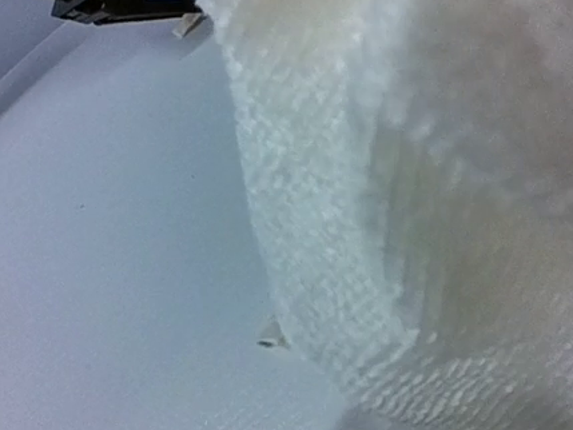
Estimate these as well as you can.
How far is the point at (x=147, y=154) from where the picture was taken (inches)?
9.3 in from the camera.
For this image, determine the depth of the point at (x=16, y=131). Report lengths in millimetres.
I'd estimate 340 mm.
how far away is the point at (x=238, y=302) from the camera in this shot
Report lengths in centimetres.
I'd say 16.3 cm.
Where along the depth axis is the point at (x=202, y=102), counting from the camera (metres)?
0.245 m, roughly.
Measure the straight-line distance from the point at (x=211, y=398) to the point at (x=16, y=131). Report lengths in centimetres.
31.1 cm
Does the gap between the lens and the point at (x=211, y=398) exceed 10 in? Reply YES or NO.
NO
